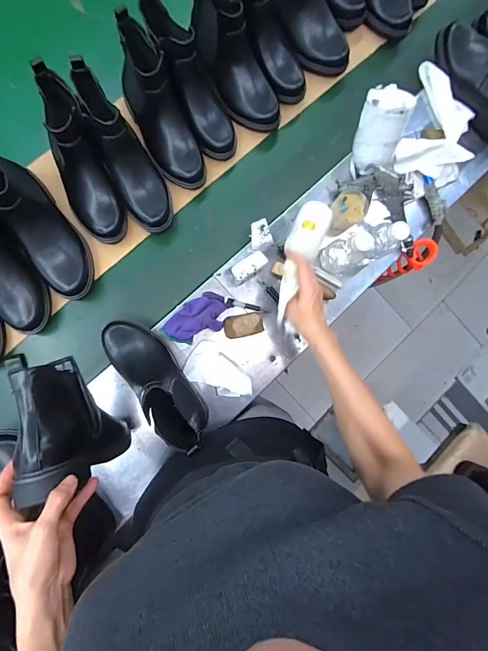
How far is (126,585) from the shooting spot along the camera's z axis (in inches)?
9.86

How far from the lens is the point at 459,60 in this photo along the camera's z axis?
71.7cm

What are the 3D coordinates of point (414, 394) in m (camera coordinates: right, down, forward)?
(0.784, 0.318, 1.545)

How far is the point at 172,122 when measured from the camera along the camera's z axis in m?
0.634

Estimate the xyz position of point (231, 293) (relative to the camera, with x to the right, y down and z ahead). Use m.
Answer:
(-0.025, -0.062, 0.653)

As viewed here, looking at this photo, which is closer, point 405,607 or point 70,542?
point 405,607

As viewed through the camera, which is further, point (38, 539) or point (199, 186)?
point (199, 186)

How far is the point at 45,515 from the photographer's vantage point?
13.17 inches

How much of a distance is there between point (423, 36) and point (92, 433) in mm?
1030

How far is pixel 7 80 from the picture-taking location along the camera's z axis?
2.186 feet

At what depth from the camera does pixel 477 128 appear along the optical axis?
76.1 centimetres

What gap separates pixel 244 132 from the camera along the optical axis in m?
0.727

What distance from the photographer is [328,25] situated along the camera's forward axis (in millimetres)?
682

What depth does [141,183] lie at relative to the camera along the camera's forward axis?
2.008ft

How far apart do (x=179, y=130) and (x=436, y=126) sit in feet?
1.868

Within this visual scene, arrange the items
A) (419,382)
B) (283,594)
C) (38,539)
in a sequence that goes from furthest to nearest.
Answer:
(419,382) > (38,539) > (283,594)

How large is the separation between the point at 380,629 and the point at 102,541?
1.918 ft

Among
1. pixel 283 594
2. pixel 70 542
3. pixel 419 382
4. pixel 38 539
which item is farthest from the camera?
pixel 419 382

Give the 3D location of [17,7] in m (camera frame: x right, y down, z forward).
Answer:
(-0.455, -0.639, 0.675)

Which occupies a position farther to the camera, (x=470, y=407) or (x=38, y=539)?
(x=470, y=407)

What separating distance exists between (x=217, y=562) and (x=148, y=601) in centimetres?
5.4

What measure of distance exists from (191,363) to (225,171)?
0.405 meters

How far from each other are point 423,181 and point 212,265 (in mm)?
480
